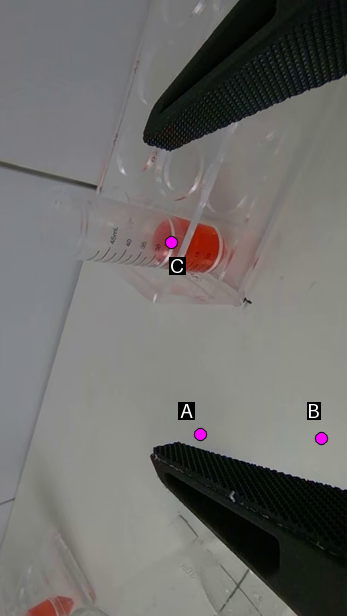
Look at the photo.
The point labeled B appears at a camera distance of 21 centimeters.
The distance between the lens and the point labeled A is 27 centimeters.
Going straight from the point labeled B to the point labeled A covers 9 centimeters.
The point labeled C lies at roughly 19 centimeters from the camera.
